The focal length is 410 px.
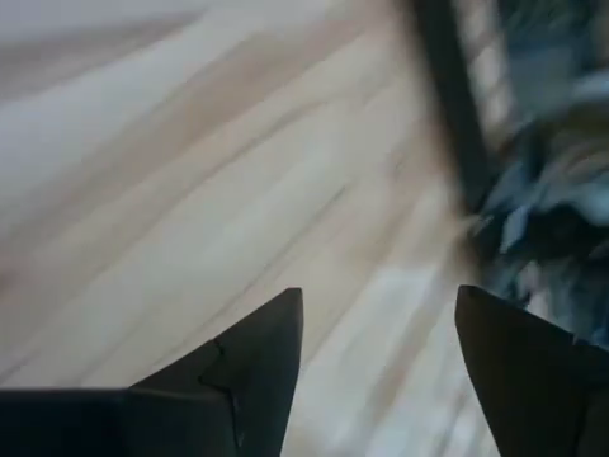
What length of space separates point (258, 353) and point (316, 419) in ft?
0.742

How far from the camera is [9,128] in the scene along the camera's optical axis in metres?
0.155

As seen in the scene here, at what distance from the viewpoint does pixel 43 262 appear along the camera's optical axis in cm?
16.3

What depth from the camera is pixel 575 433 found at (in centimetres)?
5.7

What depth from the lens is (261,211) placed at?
0.768 ft

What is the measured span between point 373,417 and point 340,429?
0.039 meters

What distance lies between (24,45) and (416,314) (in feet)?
1.033

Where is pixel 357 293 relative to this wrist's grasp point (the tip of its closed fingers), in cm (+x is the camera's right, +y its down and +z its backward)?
(1.7, 2.7, -18.9)

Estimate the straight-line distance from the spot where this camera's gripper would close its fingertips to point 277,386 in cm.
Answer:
4.1

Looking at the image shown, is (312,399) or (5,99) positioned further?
(312,399)

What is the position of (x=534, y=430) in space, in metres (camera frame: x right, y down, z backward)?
(0.040, 0.036, -0.067)

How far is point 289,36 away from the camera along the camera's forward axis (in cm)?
24.6

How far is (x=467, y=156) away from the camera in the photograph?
1.311ft

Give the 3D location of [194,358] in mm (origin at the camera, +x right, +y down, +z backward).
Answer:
(-18, 21, -68)

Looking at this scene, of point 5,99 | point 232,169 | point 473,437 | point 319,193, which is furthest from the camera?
point 473,437

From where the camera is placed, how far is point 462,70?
1.243 ft

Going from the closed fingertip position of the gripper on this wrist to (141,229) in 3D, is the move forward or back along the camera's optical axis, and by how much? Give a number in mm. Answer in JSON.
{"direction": "forward", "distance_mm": 81}

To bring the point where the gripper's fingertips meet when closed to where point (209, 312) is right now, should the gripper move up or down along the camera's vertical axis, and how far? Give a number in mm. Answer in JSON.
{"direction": "down", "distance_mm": 23}

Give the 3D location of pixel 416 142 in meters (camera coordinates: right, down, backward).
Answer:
(0.098, -0.074, -0.349)

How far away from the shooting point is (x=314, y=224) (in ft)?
0.866

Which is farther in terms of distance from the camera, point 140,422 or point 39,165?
point 39,165

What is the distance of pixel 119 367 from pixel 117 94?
11.5 cm

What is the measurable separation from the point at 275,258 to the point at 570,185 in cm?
33.3

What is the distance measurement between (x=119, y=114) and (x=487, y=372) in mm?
171

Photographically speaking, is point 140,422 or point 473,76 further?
point 473,76

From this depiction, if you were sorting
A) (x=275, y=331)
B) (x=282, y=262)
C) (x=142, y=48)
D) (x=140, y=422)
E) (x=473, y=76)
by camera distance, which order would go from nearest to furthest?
(x=140, y=422) → (x=275, y=331) → (x=142, y=48) → (x=282, y=262) → (x=473, y=76)

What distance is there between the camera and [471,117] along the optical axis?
0.391m
